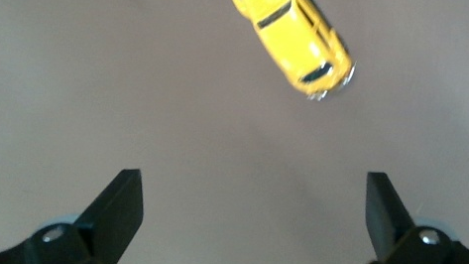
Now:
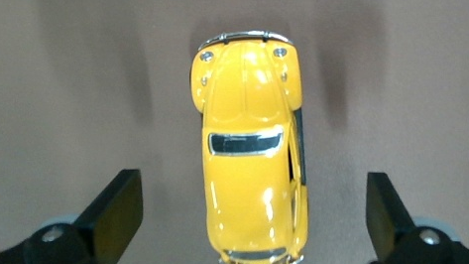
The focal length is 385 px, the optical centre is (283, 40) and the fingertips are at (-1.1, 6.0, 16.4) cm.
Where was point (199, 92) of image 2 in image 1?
[241, 5]
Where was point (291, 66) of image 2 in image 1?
out of view
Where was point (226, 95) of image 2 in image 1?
out of view
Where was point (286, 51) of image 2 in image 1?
out of view
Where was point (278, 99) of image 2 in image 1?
out of view
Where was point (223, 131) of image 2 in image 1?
[262, 17]
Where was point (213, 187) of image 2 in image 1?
[269, 44]
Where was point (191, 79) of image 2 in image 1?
[234, 2]
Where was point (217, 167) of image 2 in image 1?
[266, 33]
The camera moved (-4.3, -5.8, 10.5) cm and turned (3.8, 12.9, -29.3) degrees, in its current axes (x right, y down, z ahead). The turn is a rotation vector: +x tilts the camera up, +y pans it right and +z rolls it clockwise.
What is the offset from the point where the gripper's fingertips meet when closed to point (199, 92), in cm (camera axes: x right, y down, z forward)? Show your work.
In image 1: (241, 5)
Lens distortion: small
Without the rotation = (241, 5) rotated by (-3.8, -12.9, 29.3) degrees = (171, -10)
Disparity in y = -10 - 92 = -102 px
Pixels from centre = -10 - 40 = -50 px
Depth = (focal length × move down - pixels from centre × move ahead) / disparity = (385 × (-5.8) - (-50) × 10.5) / (-102) = (-2233 - (-525)) / (-102) = -1708 / (-102) = 16.7 cm
Right of the camera = (x - centre x) × depth / focal length = (199 - 283) × 16.7 / 385 = -3.6 cm
Down from the camera = (y - centre y) × depth / focal length = (92 - 40) × 16.7 / 385 = 2.3 cm
Offset = (right, down, depth) - fingertips = (-3.6, 2.3, 16.7) - (-1.1, 6.0, 16.4) = (-2.5, -3.7, 0.3) cm
Between the fingers? no
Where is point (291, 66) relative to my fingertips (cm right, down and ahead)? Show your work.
In image 1: out of view, so can't triangulate
Depth ≈ 15.8 cm
Right of the camera = (x - centre x) × depth / focal length = (291 - 283) × 15.8 / 385 = 0.3 cm
Down from the camera = (y - centre y) × depth / focal length = (66 - 40) × 15.8 / 385 = 1.1 cm
Offset = (right, down, depth) - fingertips = (0.3, 1.1, 15.8) - (-1.1, 6.0, 16.4) = (1.4, -4.9, -0.6) cm
Between the fingers? no
